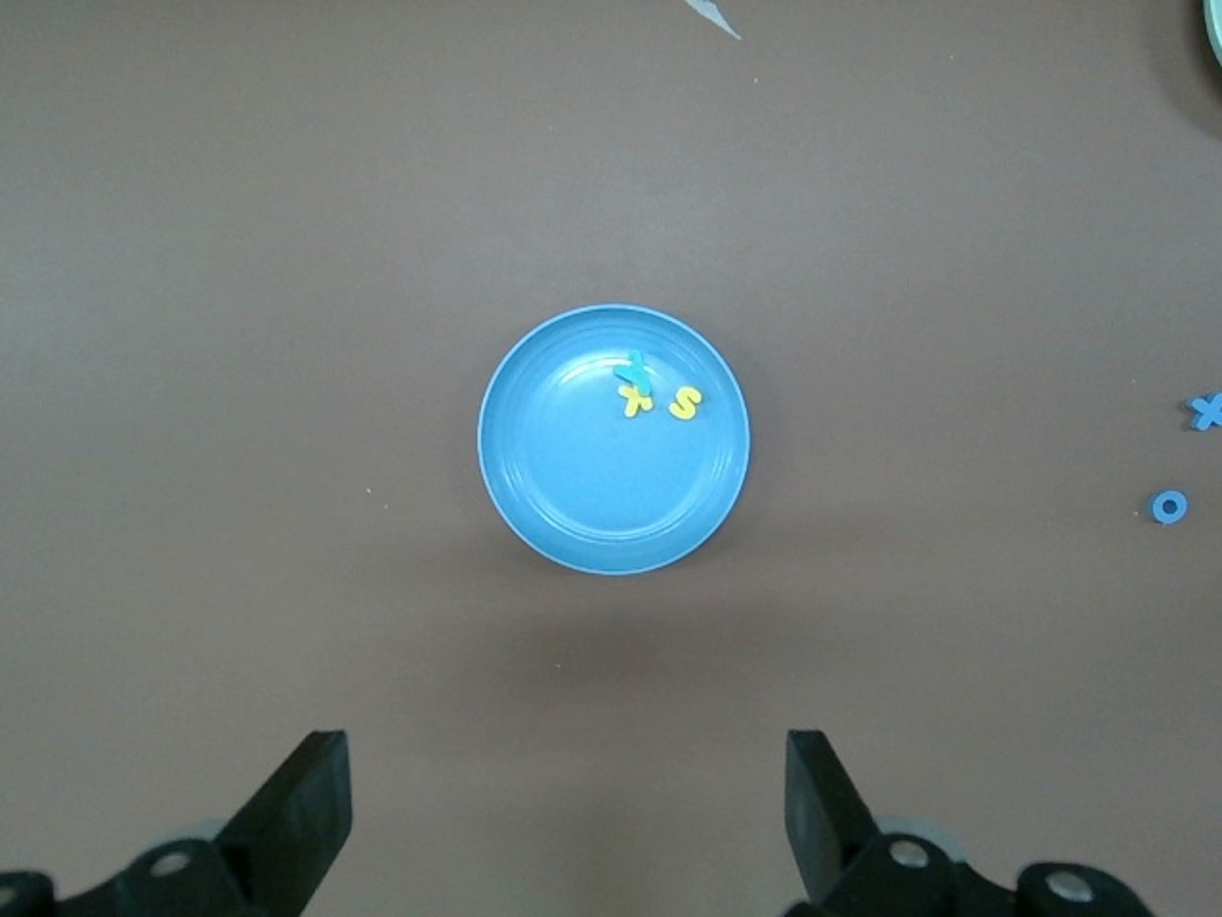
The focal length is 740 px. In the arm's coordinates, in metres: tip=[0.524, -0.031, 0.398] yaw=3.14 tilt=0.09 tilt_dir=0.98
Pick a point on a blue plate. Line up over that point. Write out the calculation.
Blue plate: at (608, 491)
Going straight down, the gripper lands at: (631, 461)
Error right in the image ~ -0.018 m
Error up in the image ~ -0.023 m
Image right, in the arm's axes = (cos(yaw), sin(yaw)) = (cos(3.14), sin(3.14)) = (-1.000, 0.002)
Image up, in the arm's axes = (-sin(yaw), cos(yaw)) = (-0.002, -1.000)
Move = error right * image right + error up * image up = -0.018 * (-1.000, 0.002) + (-0.023) * (-0.002, -1.000) = (0.018, 0.023) m
Target = tip + move = (0.524, -0.031) + (0.018, 0.023) = (0.542, -0.008) m
Distance to move = sqrt(0.018**2 + 0.023**2) = 0.029 m
Lined up before moving (within 0.02 m)? 0.029 >= 0.02, so no
